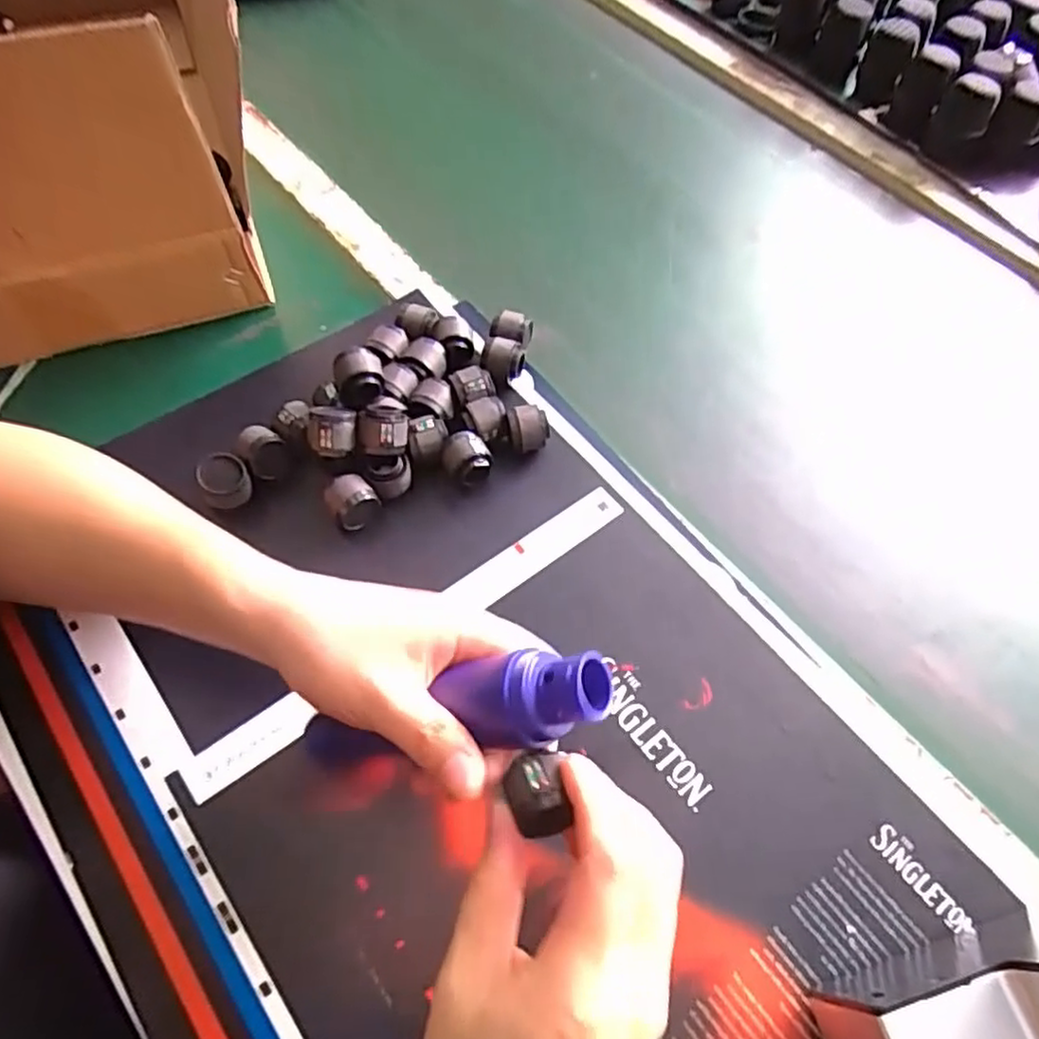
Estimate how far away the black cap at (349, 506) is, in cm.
43.2
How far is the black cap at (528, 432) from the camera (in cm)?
45.5
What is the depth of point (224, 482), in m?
0.417
